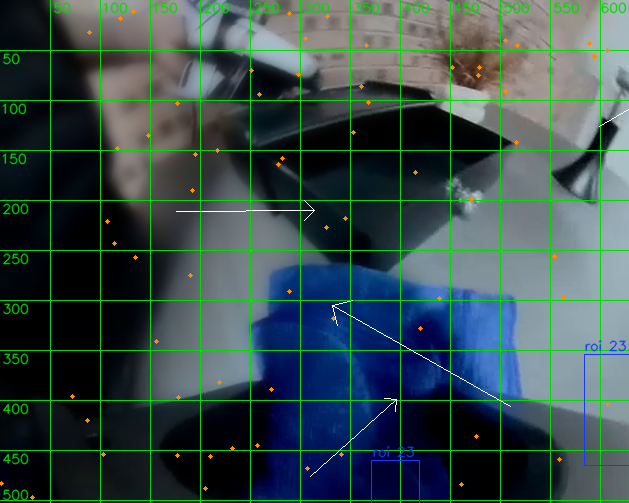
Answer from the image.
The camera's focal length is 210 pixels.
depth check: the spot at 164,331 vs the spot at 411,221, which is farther the spot at 164,331
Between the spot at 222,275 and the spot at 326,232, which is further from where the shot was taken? the spot at 222,275
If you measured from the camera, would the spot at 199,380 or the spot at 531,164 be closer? the spot at 199,380
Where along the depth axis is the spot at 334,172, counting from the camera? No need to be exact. around 24 cm
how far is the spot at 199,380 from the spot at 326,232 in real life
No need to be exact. around 14 cm
